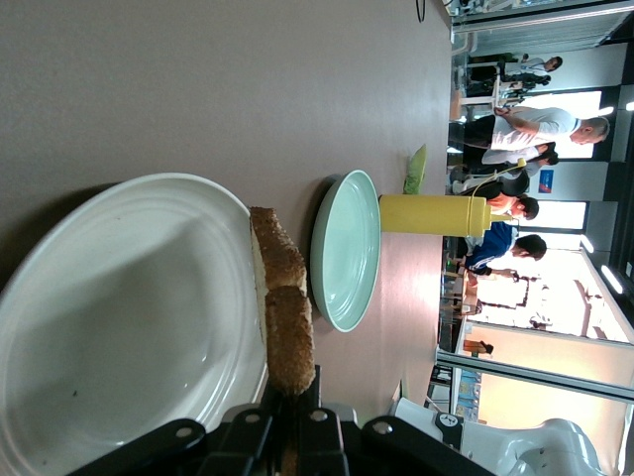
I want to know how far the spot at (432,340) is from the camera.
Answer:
Around 140.7 centimeters.
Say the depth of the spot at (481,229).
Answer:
I'd estimate 57.5 centimeters.
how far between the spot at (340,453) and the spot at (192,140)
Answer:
Approximately 21.8 centimeters.
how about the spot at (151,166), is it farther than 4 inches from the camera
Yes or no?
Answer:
Yes
